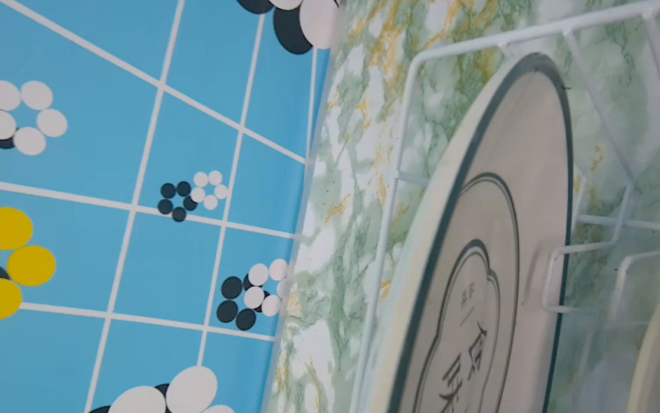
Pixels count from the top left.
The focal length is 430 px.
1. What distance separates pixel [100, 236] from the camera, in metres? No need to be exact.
approximately 0.40 m
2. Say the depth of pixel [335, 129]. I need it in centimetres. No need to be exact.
approximately 45 cm
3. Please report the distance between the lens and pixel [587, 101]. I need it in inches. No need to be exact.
approximately 10 in
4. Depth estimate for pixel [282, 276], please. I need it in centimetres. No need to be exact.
approximately 51 cm
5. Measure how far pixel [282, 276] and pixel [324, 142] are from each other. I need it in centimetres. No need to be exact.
approximately 16 cm
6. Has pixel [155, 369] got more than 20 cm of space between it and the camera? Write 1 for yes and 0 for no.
1
